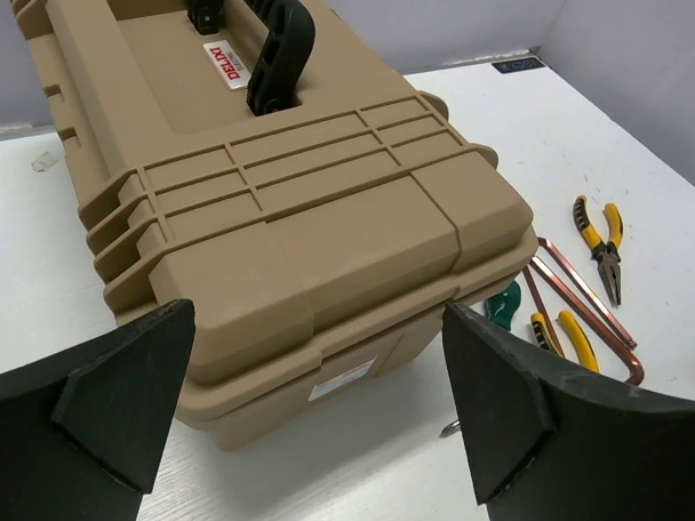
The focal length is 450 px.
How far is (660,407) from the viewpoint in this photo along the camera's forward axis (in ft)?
0.21

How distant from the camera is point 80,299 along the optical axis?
40.2 cm

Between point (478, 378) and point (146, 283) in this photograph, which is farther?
point (146, 283)

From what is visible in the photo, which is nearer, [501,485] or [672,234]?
[501,485]

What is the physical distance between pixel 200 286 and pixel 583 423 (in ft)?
0.54

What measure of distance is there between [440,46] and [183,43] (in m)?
0.56

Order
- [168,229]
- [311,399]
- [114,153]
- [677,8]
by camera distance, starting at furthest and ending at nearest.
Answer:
[677,8] → [311,399] → [114,153] → [168,229]

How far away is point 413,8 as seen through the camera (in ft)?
2.24

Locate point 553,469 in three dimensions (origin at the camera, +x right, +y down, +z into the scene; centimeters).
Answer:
(3.4, 3.5, 7.5)

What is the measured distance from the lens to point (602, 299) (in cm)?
51.9

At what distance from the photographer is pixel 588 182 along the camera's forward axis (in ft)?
2.12

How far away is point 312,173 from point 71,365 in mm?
174

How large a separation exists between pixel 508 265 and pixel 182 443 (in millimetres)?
280

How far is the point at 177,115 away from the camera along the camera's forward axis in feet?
0.94

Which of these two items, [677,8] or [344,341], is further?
[677,8]

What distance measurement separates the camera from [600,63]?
2.643 ft

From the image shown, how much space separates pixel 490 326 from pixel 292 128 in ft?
0.61

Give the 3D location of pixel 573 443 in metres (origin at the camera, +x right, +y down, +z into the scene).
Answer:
(0.035, 0.028, 0.069)

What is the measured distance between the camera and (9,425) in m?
0.07

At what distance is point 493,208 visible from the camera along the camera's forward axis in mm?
247

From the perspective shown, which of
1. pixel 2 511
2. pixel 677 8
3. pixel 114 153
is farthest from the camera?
pixel 677 8

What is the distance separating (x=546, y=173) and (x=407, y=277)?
1.634ft

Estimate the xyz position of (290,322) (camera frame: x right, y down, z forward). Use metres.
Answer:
(-0.026, 0.028, 0.202)
